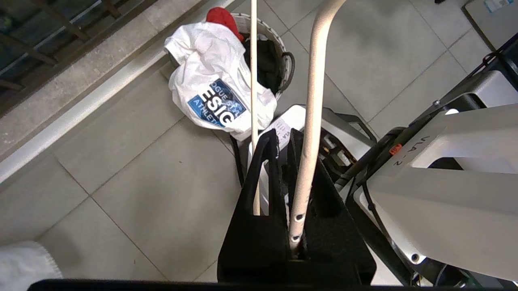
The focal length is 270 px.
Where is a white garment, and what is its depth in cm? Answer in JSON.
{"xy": [209, 80], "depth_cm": 85.1}
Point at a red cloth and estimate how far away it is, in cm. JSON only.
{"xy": [218, 15], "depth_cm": 86.1}
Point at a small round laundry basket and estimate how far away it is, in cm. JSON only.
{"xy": [243, 20], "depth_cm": 92.7}
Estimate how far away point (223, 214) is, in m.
1.26
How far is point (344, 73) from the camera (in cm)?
130.5
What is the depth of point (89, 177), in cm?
116.6
